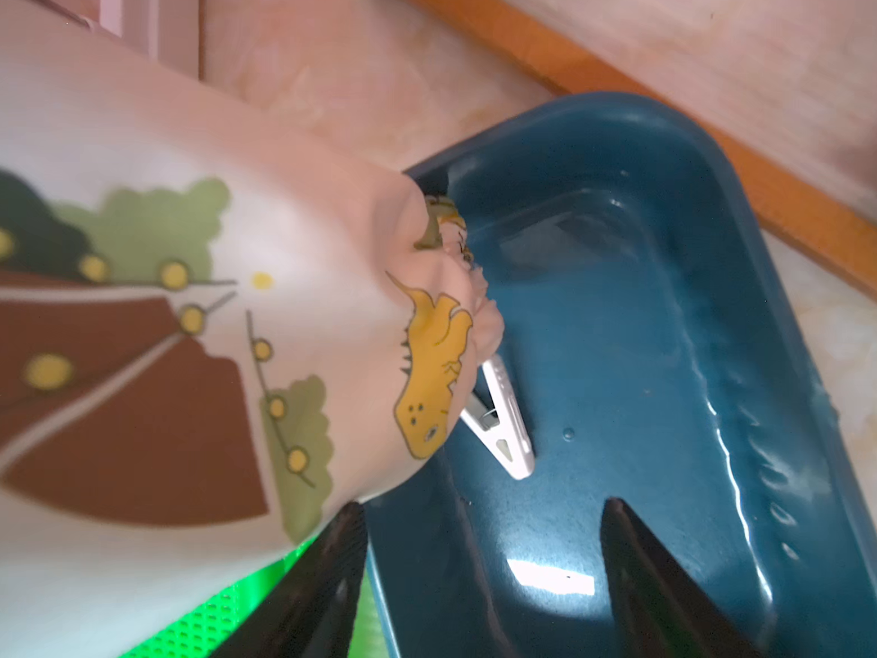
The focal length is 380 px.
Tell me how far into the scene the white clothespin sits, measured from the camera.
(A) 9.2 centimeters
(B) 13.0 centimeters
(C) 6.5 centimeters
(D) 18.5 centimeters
(D)
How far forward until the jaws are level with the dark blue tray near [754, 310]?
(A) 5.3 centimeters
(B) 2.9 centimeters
(A)
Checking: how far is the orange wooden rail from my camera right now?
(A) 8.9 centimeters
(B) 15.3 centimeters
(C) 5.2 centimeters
(B)
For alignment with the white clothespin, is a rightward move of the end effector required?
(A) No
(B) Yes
(B)
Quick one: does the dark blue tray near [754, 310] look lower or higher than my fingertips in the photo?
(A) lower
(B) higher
(B)
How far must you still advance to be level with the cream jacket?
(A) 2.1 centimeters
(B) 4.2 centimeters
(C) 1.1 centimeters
(C)
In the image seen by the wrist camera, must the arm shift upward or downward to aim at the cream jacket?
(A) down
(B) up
(B)
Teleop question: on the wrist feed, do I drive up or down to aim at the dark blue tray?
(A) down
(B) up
(B)
